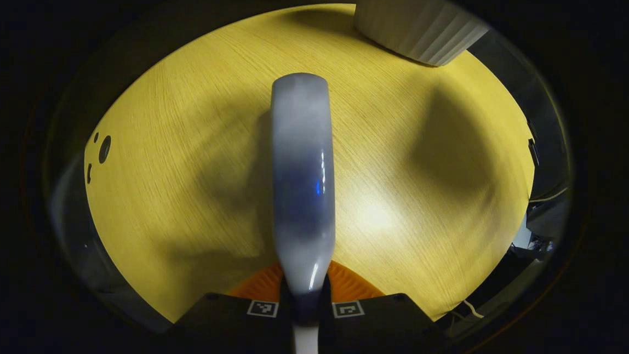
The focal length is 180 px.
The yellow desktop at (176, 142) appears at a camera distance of 128 millimetres.
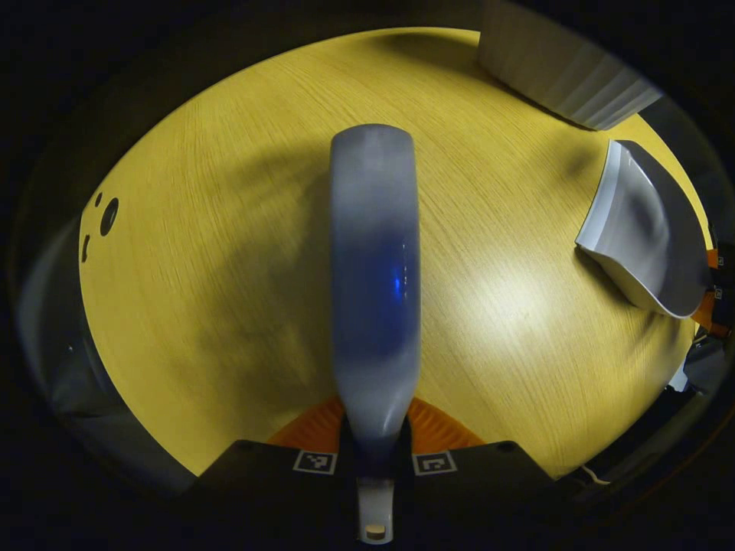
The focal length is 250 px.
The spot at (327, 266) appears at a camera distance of 133 millimetres.
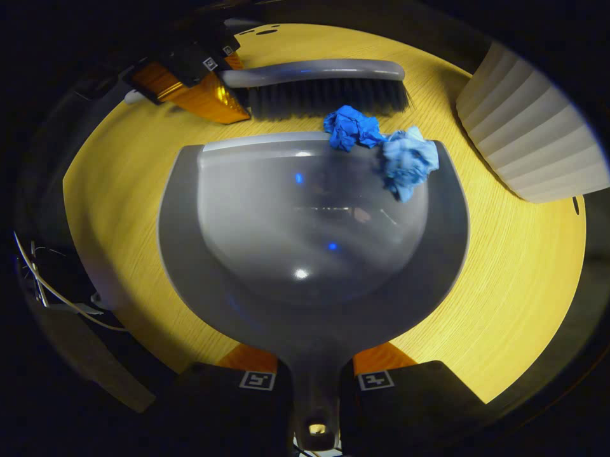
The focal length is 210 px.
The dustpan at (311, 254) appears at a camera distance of 148 millimetres.
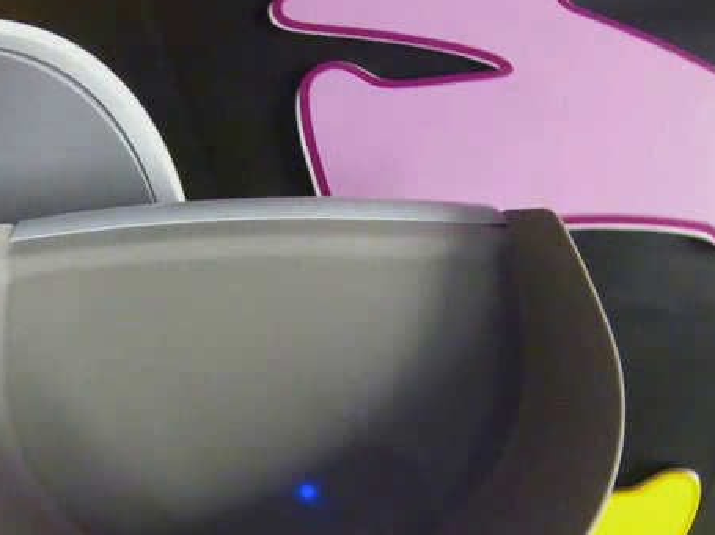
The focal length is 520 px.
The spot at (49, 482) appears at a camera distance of 116 millimetres.
